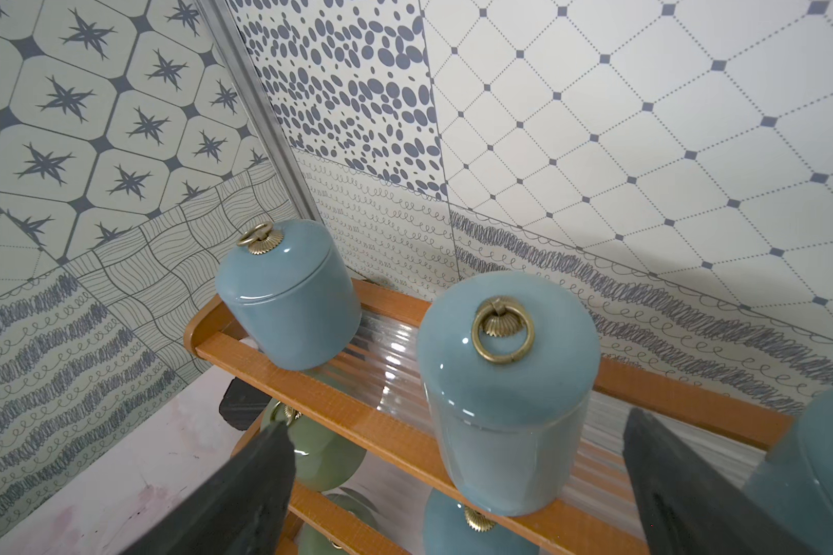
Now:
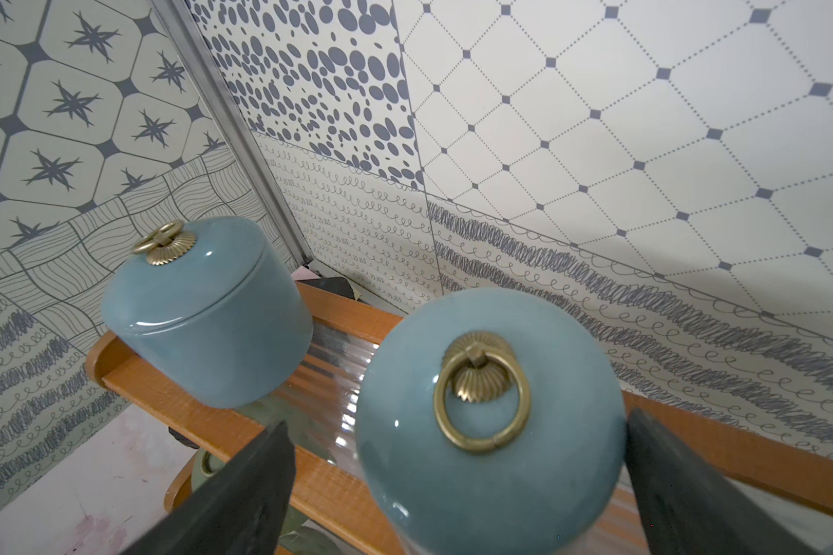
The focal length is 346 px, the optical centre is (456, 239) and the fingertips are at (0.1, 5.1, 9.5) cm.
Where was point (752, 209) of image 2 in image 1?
[725, 216]
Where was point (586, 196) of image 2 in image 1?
[589, 206]
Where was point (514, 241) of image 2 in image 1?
[527, 245]
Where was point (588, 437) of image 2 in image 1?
[572, 360]
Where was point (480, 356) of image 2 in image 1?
[502, 308]
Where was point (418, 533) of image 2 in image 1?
[463, 408]
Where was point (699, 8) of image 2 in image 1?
[672, 58]
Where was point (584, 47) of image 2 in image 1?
[584, 85]
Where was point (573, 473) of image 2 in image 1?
[561, 377]
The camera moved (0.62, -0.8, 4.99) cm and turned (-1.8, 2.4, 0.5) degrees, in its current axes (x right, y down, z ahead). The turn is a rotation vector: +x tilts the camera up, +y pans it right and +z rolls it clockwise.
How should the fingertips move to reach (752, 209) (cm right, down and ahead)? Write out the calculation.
Match in image 1: (725, 216)
Lens distortion: small
With the camera's turn undone = (725, 216) rotated by (1.8, -2.4, -0.5) degrees = (703, 204)
Shift in x = 703 - 752 = -49 px
Pixels from centre = 703 - 456 = 247 px
Depth = (focal length * move right - pixels from centre * move ahead) / shift = (346 * 0.62 - 247 * 4.99) / (-49) = (214.52 - 1232.53) / (-49) = -1018.01 / (-49) = 20.8 cm
Right of the camera = (x - centre x) * depth / focal length = (752 - 456) * 20.8 / 346 = 17.8 cm
Down from the camera = (y - centre y) * depth / focal length = (209 - 239) * 20.8 / 346 = -1.8 cm
From the fingertips = (right, down, depth) - fingertips = (17.8, -1.8, 20.8) - (0.1, 5.1, 9.5) = (17.7, -6.9, 11.3) cm
Between the fingers? no
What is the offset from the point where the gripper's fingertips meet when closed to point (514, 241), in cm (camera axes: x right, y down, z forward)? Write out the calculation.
Match in image 1: (527, 245)
Lens distortion: small
With the camera's turn undone = (527, 245) rotated by (1.8, -2.4, -0.5) degrees = (512, 234)
Shift in y = 234 - 241 = -7 px, too small to triangulate
Depth ~ 34.7 cm
Right of the camera = (x - centre x) * depth / focal length = (514 - 456) * 34.7 / 346 = 5.8 cm
Down from the camera = (y - centre y) * depth / focal length = (241 - 239) * 34.7 / 346 = 0.2 cm
From the fingertips = (right, down, depth) - fingertips = (5.8, 0.2, 34.7) - (0.1, 5.1, 9.5) = (5.7, -4.9, 25.2) cm
Between the fingers? no
